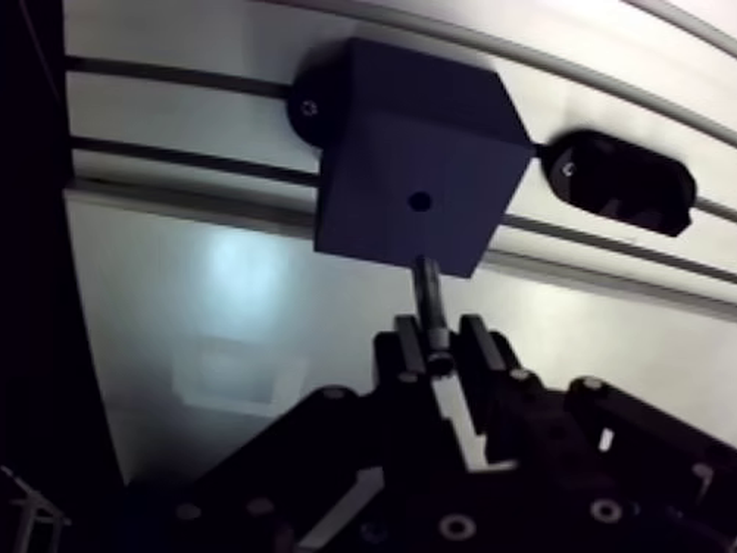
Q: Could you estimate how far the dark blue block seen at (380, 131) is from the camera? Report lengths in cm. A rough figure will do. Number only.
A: 21
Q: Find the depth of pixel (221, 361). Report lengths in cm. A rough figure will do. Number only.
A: 40
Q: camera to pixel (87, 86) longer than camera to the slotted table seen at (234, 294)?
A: no
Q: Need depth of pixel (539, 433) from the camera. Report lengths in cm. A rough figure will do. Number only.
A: 11
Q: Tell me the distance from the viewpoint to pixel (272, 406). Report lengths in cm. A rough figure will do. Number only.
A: 44
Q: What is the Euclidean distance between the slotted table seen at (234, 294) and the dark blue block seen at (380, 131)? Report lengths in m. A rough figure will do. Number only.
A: 0.18
